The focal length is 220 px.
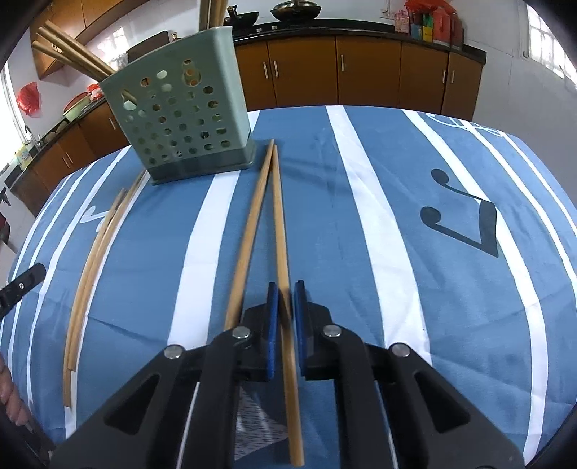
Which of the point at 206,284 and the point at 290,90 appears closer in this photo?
the point at 206,284

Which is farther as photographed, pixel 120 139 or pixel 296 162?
pixel 120 139

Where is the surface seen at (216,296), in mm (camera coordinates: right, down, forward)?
(-46, 39, 134)

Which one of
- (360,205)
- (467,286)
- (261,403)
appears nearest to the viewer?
(261,403)

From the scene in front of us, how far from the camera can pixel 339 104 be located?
3.886 ft

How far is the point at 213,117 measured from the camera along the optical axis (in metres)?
0.170

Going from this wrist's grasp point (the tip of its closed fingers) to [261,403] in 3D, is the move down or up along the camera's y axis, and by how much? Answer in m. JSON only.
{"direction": "down", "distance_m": 0.052}

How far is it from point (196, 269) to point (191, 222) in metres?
0.050

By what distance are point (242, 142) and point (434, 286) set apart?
0.655ft

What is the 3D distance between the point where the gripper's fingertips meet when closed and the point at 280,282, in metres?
0.010

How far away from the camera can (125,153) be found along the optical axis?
0.314 m

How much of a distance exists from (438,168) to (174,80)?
271mm

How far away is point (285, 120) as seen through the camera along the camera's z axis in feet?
0.914

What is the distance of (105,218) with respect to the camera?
20.0 centimetres

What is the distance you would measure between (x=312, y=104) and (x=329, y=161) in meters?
1.225

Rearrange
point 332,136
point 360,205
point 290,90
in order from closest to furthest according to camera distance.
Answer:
point 360,205 → point 332,136 → point 290,90

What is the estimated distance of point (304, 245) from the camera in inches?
5.93

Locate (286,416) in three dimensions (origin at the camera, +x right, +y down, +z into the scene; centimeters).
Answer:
(-0.1, 9.4, 8.7)

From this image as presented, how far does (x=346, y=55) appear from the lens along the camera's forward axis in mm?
918

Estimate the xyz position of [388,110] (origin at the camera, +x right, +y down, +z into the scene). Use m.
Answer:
(0.161, -0.199, 0.288)

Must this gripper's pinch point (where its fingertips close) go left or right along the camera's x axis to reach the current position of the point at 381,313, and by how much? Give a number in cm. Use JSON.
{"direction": "right", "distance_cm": 5.4}

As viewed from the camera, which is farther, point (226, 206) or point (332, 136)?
point (332, 136)

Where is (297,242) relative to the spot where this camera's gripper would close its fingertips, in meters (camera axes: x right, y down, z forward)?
(0.006, -0.031, 0.024)

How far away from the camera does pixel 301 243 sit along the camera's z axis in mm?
152

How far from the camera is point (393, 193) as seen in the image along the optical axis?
0.567 ft

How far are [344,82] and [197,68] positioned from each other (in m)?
1.281

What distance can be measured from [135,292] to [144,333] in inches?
1.45
